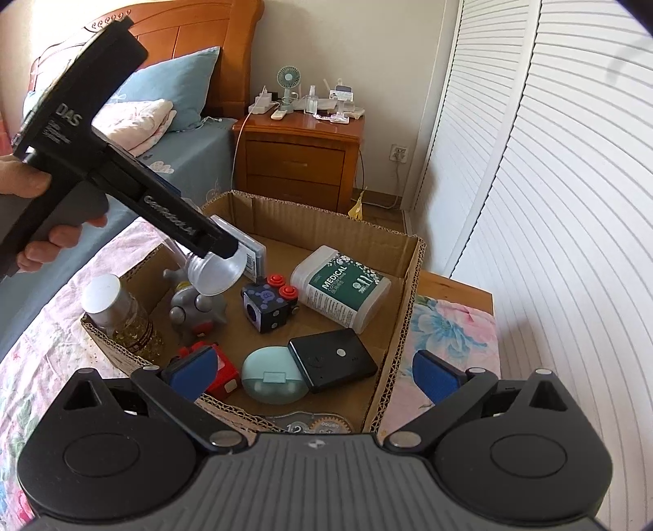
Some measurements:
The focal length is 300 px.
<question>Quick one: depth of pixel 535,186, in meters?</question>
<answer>0.401 meters</answer>
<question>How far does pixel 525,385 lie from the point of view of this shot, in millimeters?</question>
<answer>70 millimeters</answer>
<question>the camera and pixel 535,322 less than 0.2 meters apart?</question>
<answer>no</answer>
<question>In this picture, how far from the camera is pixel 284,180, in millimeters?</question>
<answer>1142 millimeters</answer>
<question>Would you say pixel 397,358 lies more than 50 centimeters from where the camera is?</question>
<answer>no</answer>
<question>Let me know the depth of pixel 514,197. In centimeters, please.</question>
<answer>47.5 centimeters</answer>
